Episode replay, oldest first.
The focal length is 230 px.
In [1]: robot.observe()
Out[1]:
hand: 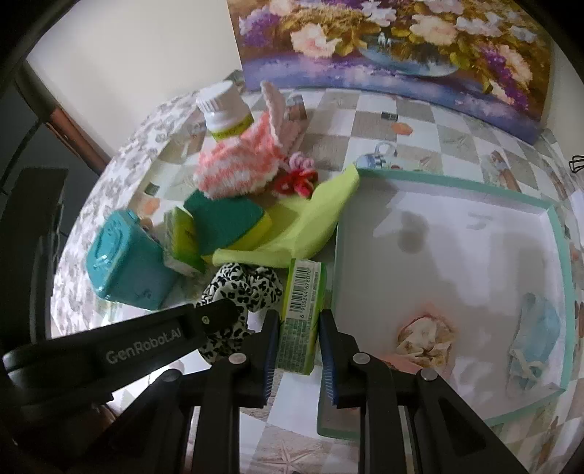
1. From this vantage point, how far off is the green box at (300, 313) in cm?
Roughly 11.4 cm
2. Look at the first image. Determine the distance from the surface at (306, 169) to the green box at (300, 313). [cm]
Roughly 16.5 cm
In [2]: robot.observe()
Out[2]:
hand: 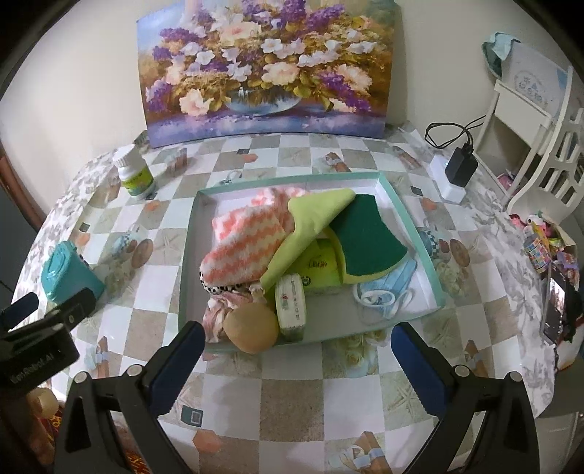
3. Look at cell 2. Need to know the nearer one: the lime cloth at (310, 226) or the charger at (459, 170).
The lime cloth
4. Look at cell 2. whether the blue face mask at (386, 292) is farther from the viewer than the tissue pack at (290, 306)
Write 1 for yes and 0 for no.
1
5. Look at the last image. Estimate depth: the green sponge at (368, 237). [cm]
Roughly 22.8 cm
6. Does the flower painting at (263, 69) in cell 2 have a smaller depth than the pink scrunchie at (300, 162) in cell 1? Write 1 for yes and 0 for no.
0
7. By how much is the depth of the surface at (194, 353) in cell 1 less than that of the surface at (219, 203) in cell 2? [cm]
13.2 cm
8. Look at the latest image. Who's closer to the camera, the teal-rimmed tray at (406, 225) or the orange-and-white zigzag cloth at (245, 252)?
The orange-and-white zigzag cloth
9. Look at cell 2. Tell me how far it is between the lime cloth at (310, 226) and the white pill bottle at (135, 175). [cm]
Roughly 33.6 cm
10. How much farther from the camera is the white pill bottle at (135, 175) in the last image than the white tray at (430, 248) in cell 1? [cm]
12.1 cm
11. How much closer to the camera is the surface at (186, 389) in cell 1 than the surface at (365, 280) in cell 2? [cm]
15.9 cm
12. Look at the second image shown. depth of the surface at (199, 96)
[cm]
Roughly 37.9 cm
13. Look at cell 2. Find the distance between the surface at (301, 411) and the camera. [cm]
Roughly 18.1 cm
